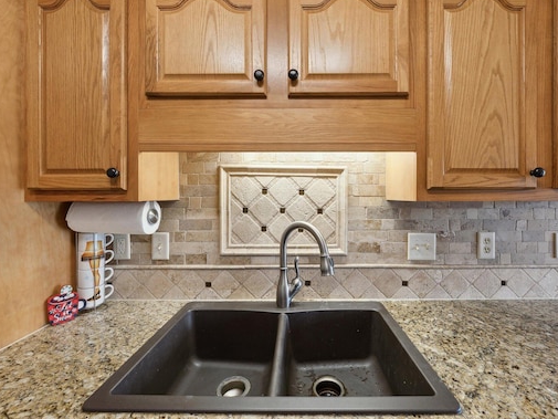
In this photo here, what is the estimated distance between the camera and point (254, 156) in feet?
4.27

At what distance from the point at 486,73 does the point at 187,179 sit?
1143 mm

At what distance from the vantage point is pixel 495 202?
126cm

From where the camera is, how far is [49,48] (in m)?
1.02

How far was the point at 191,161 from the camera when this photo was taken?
52.3 inches

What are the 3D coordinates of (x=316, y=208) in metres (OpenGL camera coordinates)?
(0.16, 0.00, -1.29)

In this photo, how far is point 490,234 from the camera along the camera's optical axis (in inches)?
49.3

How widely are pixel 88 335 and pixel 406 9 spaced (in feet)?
4.72

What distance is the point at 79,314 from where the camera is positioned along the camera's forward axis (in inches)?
47.4

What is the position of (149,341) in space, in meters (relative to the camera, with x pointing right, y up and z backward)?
(-0.39, -0.40, -0.96)

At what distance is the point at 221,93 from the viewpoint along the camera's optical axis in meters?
0.99

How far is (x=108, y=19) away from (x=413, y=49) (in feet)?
3.15

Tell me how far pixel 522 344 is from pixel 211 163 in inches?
48.9

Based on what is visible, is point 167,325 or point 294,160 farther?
point 294,160

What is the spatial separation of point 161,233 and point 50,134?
0.51 m

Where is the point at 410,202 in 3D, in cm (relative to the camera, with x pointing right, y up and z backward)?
(56, 3, -128)

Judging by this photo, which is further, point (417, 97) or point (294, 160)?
point (294, 160)

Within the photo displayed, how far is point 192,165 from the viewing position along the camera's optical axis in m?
1.33

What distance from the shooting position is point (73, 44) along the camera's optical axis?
101 centimetres

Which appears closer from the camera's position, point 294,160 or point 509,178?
point 509,178

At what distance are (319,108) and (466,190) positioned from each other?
541mm
